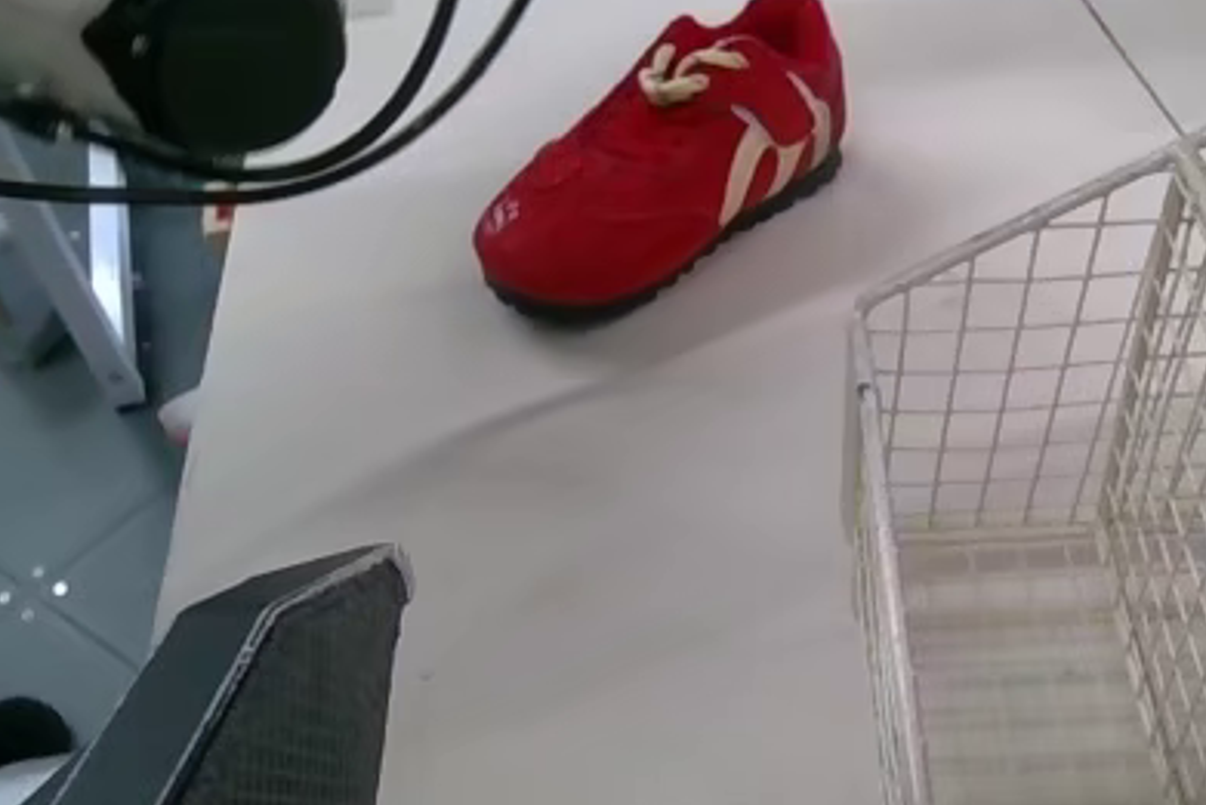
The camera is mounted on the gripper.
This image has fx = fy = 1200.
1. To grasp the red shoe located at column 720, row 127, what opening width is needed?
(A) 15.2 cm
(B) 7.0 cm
B
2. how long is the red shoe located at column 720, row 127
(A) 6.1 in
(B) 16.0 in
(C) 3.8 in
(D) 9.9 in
A
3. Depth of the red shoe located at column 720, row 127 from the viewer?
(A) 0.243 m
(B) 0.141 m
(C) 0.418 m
C
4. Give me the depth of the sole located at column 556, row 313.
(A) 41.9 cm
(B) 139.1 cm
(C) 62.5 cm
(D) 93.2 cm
A
